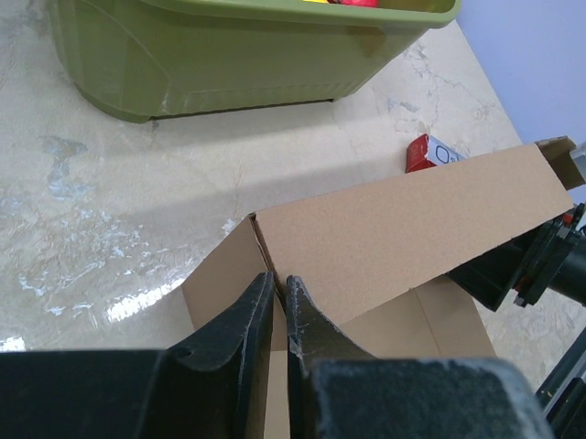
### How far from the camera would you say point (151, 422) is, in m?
I'd estimate 0.030 m.

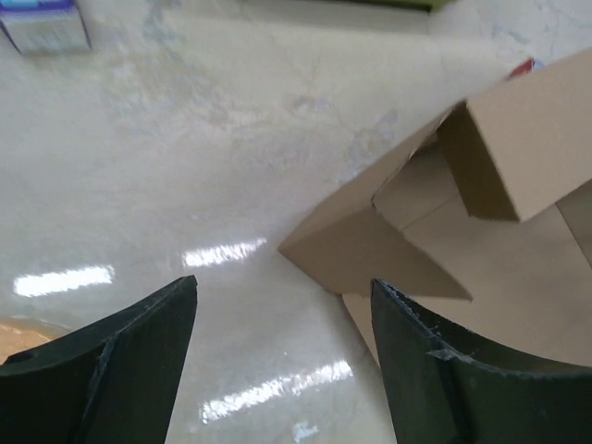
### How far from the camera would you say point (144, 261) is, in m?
I'd estimate 0.267 m.

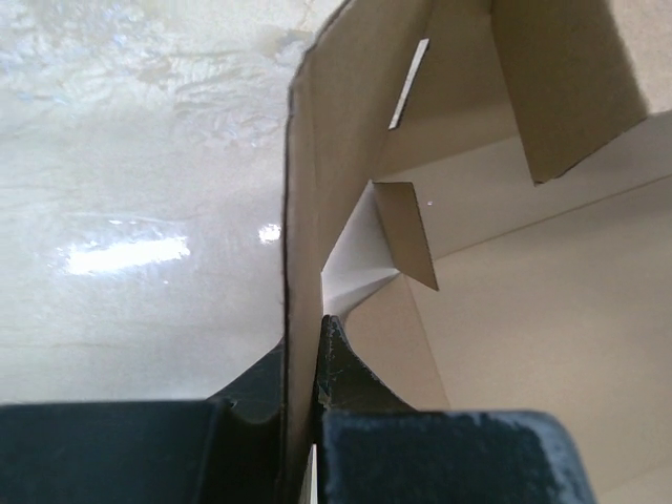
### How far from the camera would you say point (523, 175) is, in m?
I'd estimate 0.238 m.

